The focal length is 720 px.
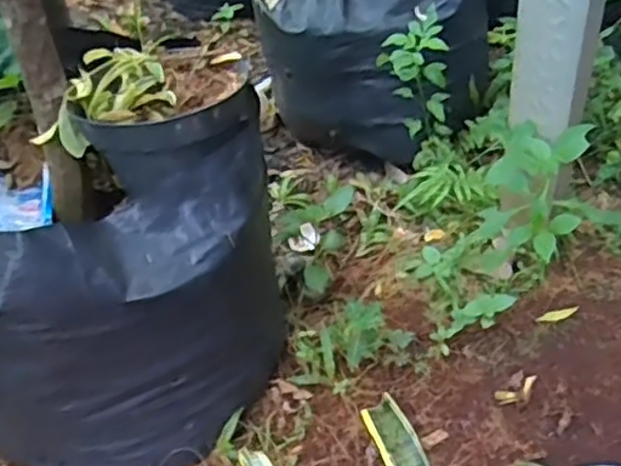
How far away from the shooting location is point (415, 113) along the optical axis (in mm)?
966

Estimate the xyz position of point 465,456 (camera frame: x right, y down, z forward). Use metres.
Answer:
(0.155, 0.224, 0.698)

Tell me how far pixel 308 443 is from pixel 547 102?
43.6 centimetres

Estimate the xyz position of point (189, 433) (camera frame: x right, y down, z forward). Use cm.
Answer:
(-11.8, 19.7, 70.2)

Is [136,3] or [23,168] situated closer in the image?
[23,168]

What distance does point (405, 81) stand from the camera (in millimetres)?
952

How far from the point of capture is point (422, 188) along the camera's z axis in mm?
944

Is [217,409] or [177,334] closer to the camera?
[177,334]

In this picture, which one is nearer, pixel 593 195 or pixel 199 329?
pixel 199 329

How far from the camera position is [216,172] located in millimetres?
598

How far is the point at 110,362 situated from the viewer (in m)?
0.598

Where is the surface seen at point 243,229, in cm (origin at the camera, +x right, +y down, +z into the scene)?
(-5.8, -0.2, 63.0)

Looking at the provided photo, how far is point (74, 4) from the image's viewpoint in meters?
1.532

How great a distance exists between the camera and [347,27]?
937 millimetres

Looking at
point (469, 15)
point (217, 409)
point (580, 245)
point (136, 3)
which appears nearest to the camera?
point (217, 409)

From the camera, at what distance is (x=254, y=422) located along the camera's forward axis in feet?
2.490

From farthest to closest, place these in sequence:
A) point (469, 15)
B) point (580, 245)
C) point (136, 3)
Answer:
point (136, 3), point (469, 15), point (580, 245)

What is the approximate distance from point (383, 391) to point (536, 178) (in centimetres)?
28.3

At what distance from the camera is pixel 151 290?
1.873 ft

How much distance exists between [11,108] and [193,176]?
0.790 ft

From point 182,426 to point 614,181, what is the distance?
0.678 m

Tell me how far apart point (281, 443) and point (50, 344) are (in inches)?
10.71

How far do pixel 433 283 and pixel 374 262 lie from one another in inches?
3.72
